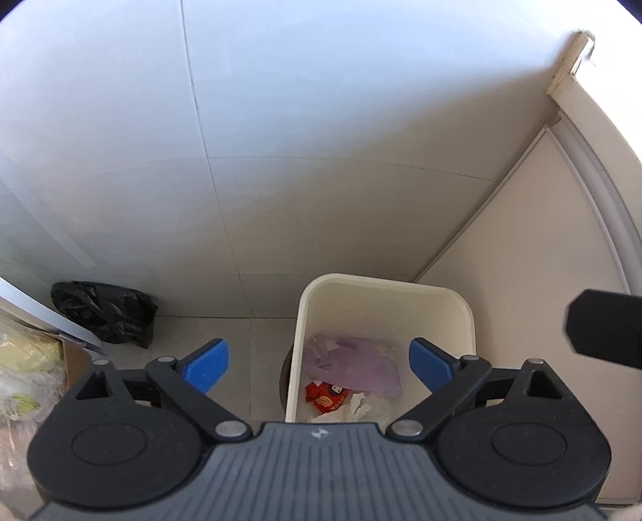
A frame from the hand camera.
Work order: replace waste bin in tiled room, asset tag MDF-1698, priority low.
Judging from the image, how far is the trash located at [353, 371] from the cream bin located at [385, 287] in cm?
19.0
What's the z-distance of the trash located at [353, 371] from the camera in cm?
48.6
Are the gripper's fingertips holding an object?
No, they're empty.
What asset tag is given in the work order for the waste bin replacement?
The asset tag is MDF-1698.
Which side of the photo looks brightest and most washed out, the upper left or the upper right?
The upper right
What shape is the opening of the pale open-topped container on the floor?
Its opening is roughly rectangular with rounded corners.
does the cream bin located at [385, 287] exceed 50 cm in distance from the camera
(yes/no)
No
